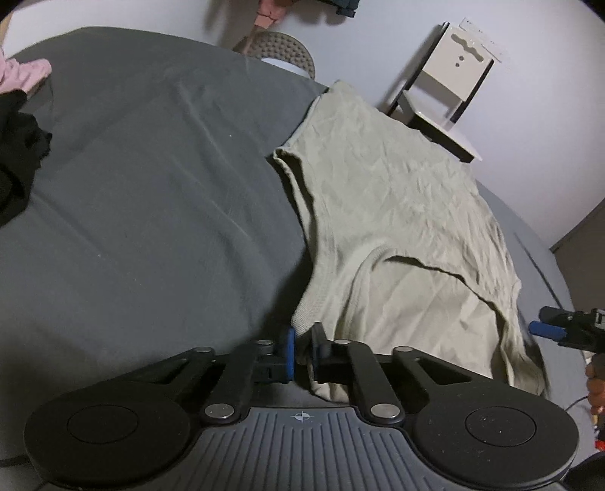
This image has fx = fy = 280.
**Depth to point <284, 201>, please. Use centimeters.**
22.8 centimeters.

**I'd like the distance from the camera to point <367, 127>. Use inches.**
14.8 inches.

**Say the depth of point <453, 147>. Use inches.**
41.8 inches.

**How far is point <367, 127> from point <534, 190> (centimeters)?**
204.1 centimeters.

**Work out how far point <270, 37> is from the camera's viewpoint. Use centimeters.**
118.3 centimeters.

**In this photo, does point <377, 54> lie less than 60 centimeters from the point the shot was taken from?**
No.

